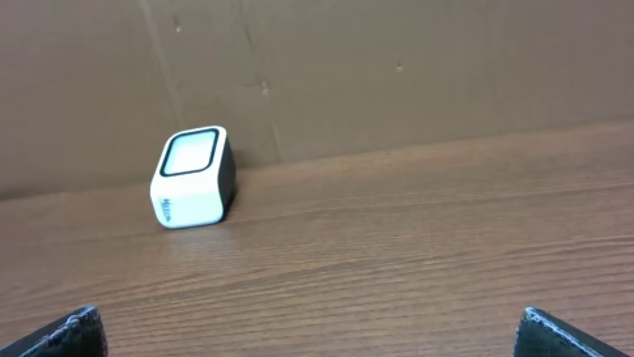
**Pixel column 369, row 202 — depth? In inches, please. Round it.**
20 in, roughly.

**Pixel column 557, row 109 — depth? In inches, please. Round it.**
23 in, roughly.

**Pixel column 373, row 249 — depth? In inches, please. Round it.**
17 in, roughly.

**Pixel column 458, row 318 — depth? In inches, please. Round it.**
13 in, roughly.

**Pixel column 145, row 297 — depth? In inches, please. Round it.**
17 in, roughly.

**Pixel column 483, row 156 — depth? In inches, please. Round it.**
22 in, roughly.

